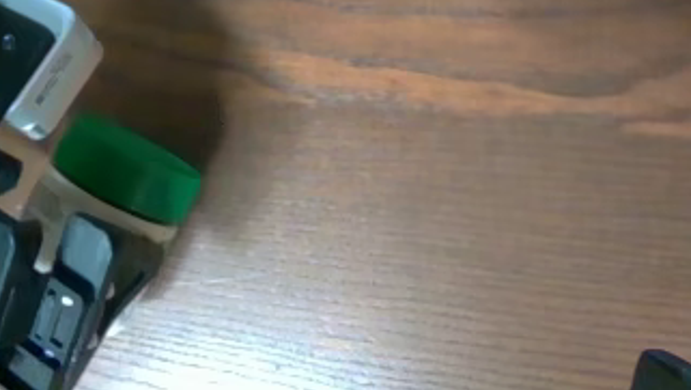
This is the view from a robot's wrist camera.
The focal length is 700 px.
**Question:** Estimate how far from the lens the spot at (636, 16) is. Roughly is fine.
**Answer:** around 32 cm

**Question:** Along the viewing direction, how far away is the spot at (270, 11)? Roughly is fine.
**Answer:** around 34 cm

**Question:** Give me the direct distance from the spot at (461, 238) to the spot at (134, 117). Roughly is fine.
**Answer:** around 17 cm

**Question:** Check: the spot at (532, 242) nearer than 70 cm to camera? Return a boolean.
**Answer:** true

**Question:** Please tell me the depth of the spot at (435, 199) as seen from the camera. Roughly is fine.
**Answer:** around 33 cm

